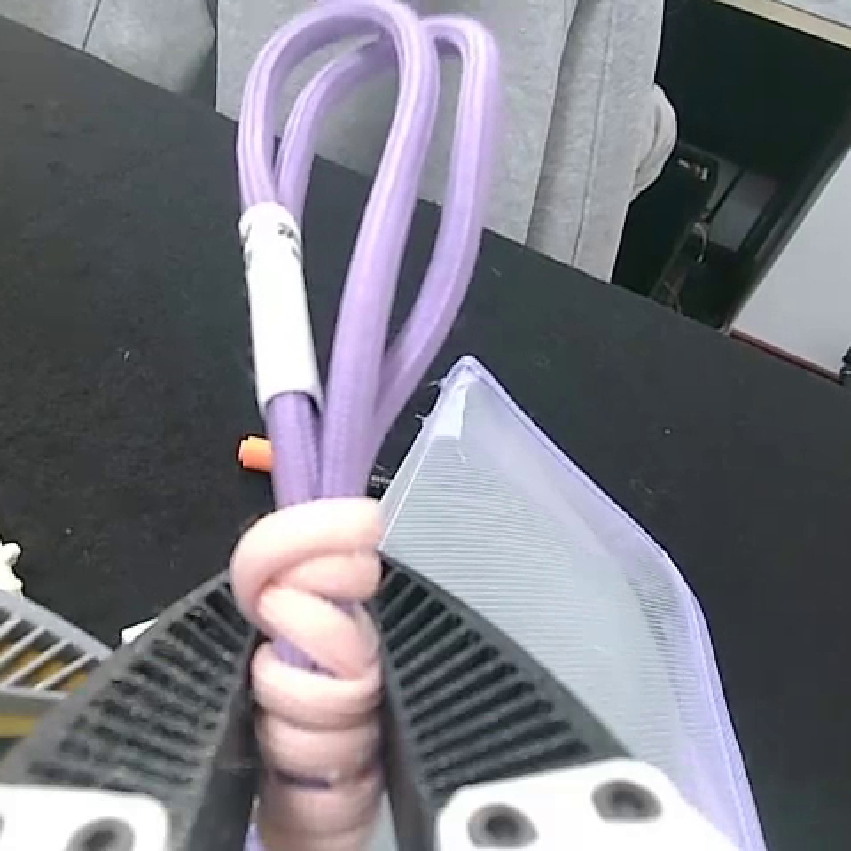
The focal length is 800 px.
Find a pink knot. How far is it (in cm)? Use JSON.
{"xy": [305, 605], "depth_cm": 10.4}
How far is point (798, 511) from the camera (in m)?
0.345
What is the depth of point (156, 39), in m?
0.668
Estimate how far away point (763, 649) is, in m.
0.291
